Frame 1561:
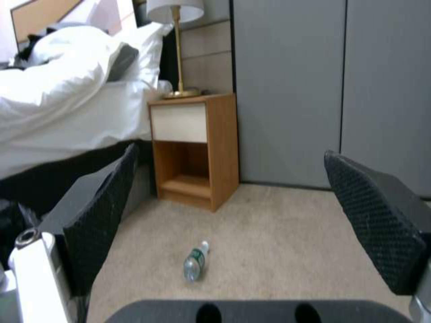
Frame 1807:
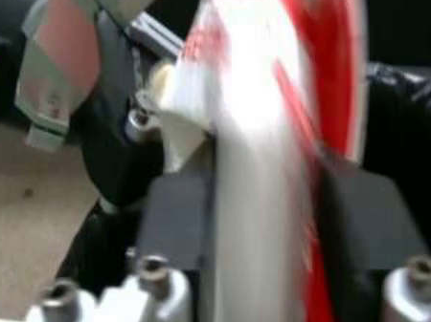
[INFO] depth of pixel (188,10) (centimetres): 66.2
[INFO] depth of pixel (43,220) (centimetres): 69.7
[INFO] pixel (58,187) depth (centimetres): 76.2
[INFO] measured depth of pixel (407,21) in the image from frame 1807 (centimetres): 62.0
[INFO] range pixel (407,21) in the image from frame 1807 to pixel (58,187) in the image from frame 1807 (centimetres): 55.5
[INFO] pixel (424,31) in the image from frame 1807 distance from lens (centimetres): 62.2
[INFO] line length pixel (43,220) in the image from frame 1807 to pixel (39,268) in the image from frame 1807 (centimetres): 8.7
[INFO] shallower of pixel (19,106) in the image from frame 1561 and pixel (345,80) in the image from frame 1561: pixel (19,106) in the image from frame 1561
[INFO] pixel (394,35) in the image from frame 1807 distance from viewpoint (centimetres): 63.1
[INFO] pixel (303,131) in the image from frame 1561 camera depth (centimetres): 119.5
